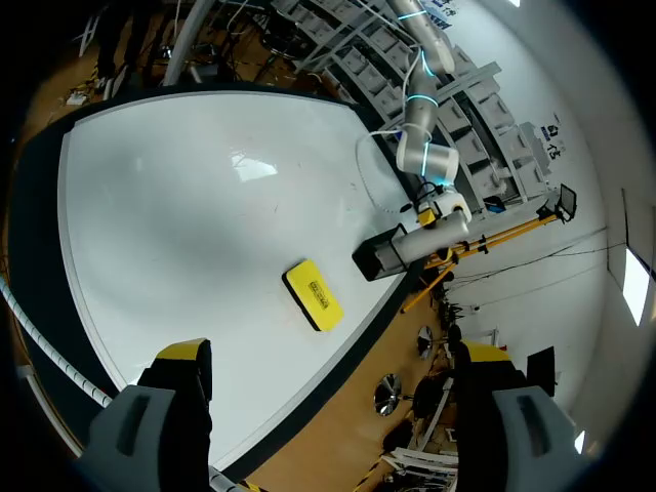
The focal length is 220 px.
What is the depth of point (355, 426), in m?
1.141
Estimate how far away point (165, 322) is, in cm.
18.6
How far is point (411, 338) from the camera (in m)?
1.866
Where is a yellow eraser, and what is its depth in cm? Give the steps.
Pixel: (303, 281)
Opposite edges: (295, 267), (333, 327)
Apparent size = √((333 − 295)² + (327 − 267)²) = 71 px
Physical size ≈ 10.9 cm
Distance from the camera = focal length × physical size / apparent size = 220 × 10.9 / 71 = 33.8 cm
